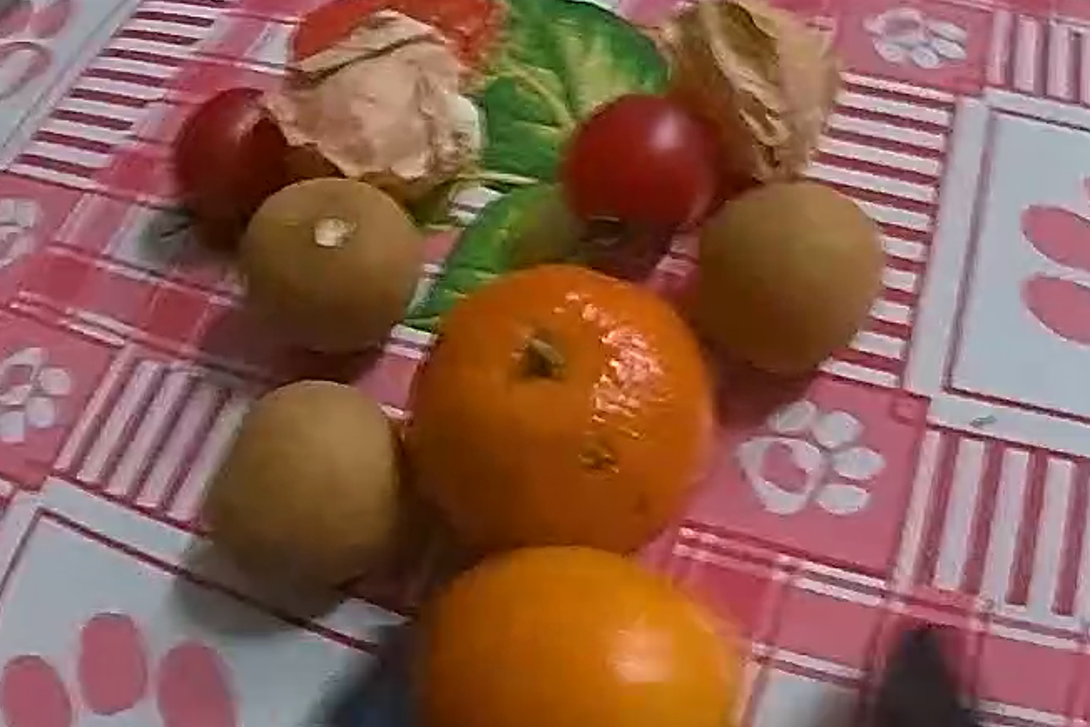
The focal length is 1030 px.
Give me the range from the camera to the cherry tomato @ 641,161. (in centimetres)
About 14.7 cm from the camera.

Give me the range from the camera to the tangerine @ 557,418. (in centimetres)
About 11.3 cm from the camera.

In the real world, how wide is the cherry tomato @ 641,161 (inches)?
Close to 0.9 in.

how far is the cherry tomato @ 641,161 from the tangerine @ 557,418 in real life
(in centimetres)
Best guess: 5.0 cm.

